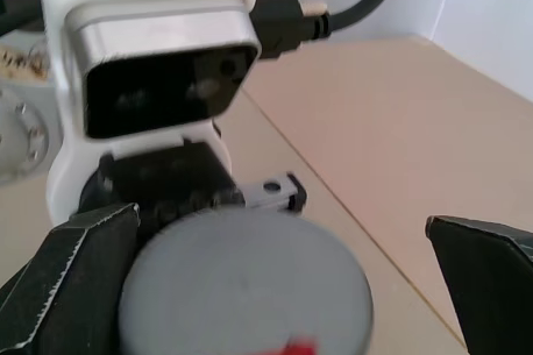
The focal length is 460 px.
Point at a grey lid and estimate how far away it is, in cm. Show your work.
Pixel: (247, 303)
Edges: (123, 290), (368, 340)
Size in the image = sqrt((368 - 123)**2 + (340 - 290)**2) = 250 px
Real size ~ 4.6 cm
Depth = focal length * real size / size in the image = 460 * 4.6 / 250 = 8.5 cm
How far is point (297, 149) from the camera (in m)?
0.501
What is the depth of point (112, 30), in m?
0.094
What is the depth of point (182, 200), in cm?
12.6
